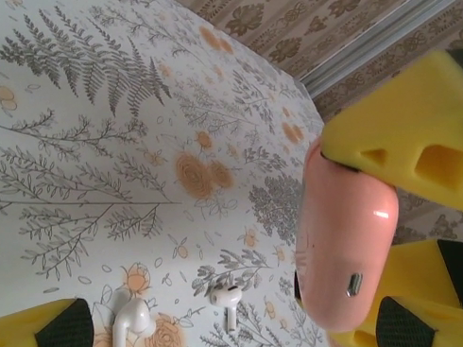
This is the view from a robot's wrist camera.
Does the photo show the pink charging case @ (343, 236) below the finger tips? no
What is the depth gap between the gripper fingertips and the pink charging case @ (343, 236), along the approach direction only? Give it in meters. 0.006 m
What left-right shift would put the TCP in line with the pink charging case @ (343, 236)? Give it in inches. 1.1 in right
